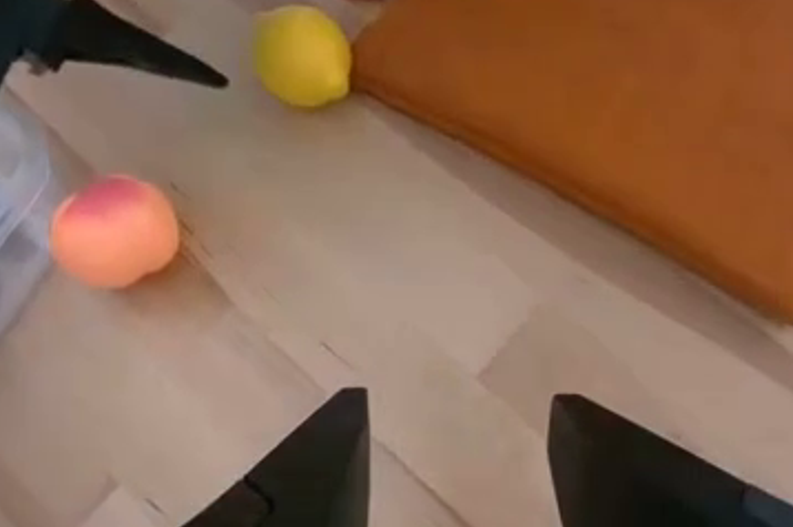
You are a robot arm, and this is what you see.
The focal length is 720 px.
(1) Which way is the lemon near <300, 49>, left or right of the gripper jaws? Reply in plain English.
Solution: Easy: left.
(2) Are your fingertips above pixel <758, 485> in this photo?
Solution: Yes.
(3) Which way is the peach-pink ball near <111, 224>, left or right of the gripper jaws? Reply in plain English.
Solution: Easy: left.
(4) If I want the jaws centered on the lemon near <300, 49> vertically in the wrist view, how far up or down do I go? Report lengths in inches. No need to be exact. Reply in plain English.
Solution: The lemon near <300, 49> is 2 inches up.
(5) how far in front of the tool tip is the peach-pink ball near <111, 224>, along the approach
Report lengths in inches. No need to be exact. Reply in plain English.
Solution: Roughly 8 inches ahead of the tips.
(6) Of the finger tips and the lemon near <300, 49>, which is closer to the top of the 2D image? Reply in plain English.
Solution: The lemon near <300, 49> is closer to the top edge than the finger tips.
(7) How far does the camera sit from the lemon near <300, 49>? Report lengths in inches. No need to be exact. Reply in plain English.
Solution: Somewhere near 13 inches.
